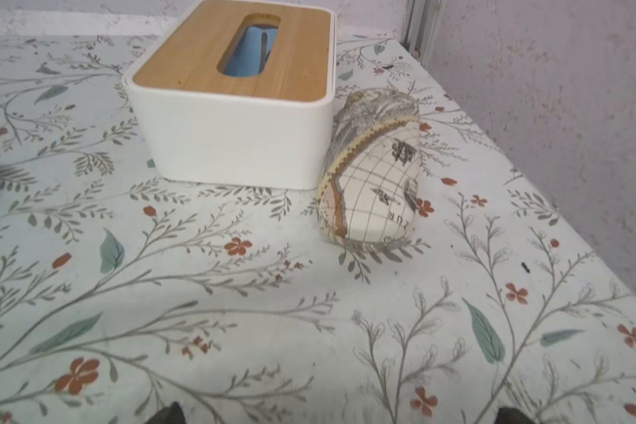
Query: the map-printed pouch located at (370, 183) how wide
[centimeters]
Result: 6.0 centimeters
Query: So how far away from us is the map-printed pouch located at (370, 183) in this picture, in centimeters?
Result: 18.6 centimeters
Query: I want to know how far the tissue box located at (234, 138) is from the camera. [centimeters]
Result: 19.8 centimeters
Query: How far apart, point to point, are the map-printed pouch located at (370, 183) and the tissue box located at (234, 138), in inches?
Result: 3.5 inches
